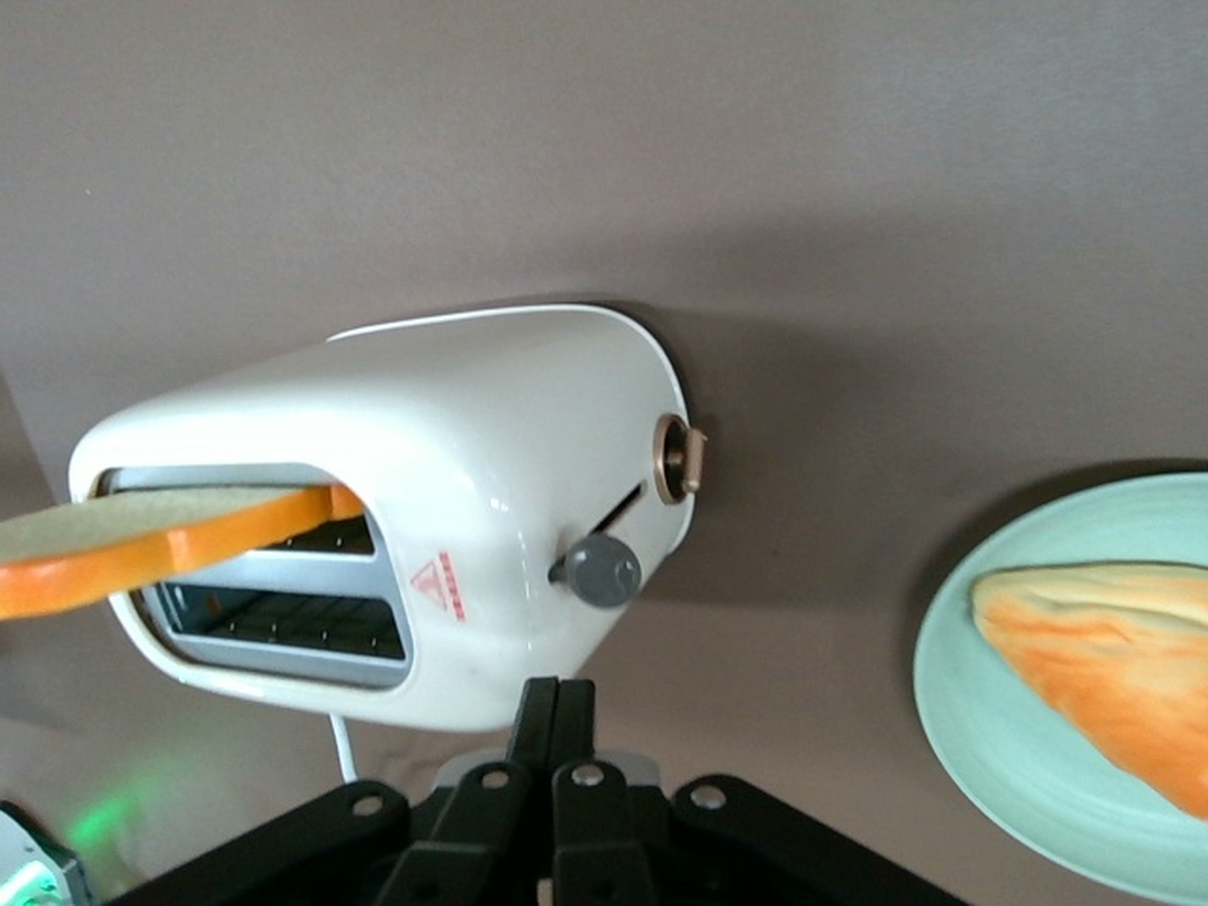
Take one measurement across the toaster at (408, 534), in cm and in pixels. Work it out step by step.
Real size ≈ 26.2 cm
Edges: (125, 632), (699, 434)
Apparent size = √((699 - 125)² + (632 - 434)²) = 607 px
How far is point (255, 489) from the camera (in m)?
0.245
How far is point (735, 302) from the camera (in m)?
0.324
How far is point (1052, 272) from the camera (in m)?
0.273
